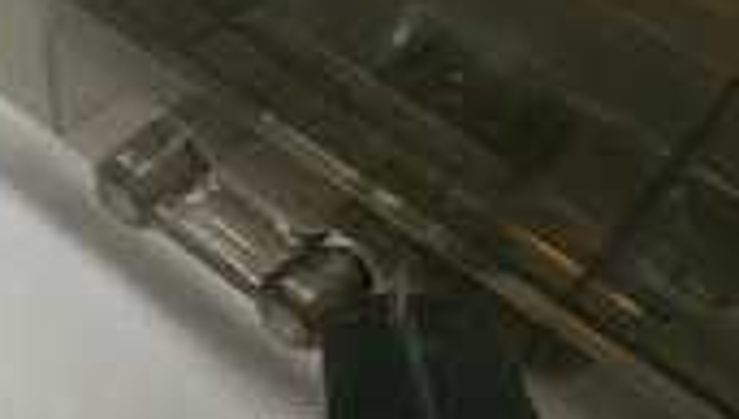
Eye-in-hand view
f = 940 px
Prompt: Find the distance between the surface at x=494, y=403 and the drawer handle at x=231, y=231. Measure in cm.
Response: 4.8 centimeters

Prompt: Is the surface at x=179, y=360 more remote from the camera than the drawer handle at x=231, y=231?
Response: Yes

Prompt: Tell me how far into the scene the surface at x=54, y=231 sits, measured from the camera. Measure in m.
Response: 0.203 meters

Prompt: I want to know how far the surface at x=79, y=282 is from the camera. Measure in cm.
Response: 19.5 centimeters

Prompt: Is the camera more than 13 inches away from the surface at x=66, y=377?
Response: No

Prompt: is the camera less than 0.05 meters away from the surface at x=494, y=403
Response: No

